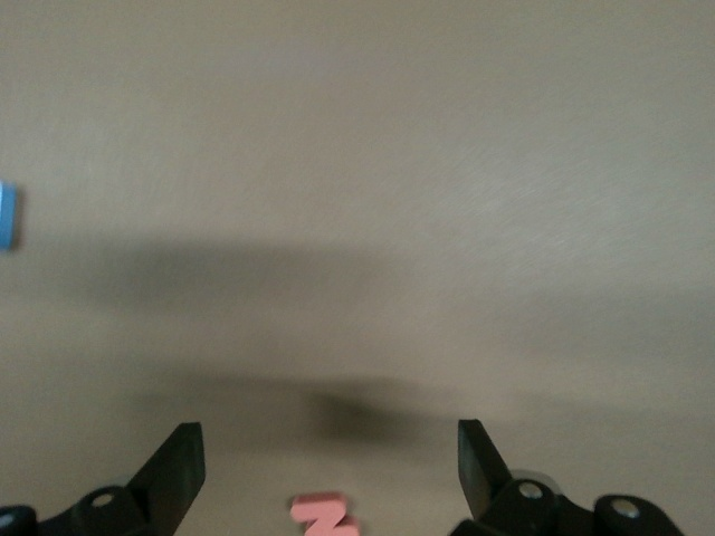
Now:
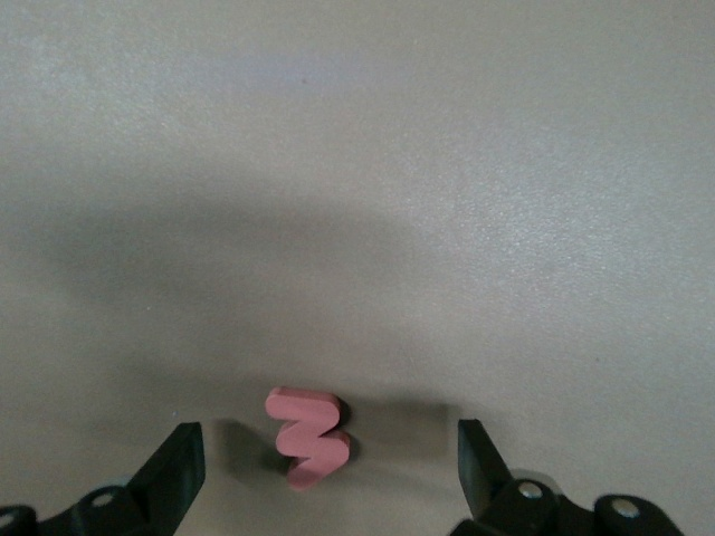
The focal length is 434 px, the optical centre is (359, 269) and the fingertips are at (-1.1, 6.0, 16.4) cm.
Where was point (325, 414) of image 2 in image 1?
[335, 510]
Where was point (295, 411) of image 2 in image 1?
[313, 512]
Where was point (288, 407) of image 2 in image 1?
[308, 510]
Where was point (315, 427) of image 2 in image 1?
[330, 520]
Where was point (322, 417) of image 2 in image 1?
[333, 512]
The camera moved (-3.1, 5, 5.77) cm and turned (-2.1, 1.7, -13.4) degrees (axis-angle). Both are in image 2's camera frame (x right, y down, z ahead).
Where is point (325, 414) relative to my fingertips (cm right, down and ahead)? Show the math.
Match in image 1: (335, 510)
Lens distortion: small
Corrected for the turn = (335, 510) rotated by (2.1, -1.7, 13.4) degrees = (270, 477)
Shift in y = 477 - 414 = 63 px
Pixels from centre = 477 - 269 = 208 px
Depth = (focal length × move down - pixels from centre × move ahead) / shift = (434 × 5 - 208 × 5.77) / 63 = (2170 - 1200.16) / 63 = 969.84 / 63 = 15.4 cm
Right of the camera = (x - centre x) × depth / focal length = (325 - 359) × 15.4 / 434 = -1.2 cm
Down from the camera = (y - centre y) × depth / focal length = (414 - 269) × 15.4 / 434 = 5.1 cm
Offset = (right, down, depth) - fingertips = (-1.2, 5.1, 15.4) - (-1.1, 6.0, 16.4) = (-0.1, -0.9, -1.0) cm
Between the fingers? yes
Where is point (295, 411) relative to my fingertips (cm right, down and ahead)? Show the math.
Match in image 1: (313, 512)
Lens distortion: small
Corrected for the turn = (313, 512) rotated by (2.1, -1.7, 13.4) degrees = (248, 475)
Shift in y = 475 - 411 = 64 px
Pixels from centre = 475 - 269 = 206 px
Depth = (focal length × move down - pixels from centre × move ahead) / shift = (434 × 5 - 206 × 5.77) / 64 = (2170 - 1188.62) / 64 = 981.38 / 64 = 15.3 cm
Right of the camera = (x - centre x) × depth / focal length = (295 - 359) × 15.3 / 434 = -2.3 cm
Down from the camera = (y - centre y) × depth / focal length = (411 - 269) × 15.3 / 434 = 5.0 cm
Offset = (right, down, depth) - fingertips = (-2.3, 5.0, 15.3) - (-1.1, 6.0, 16.4) = (-1.2, -1.0, -1.1) cm
Between the fingers? maybe
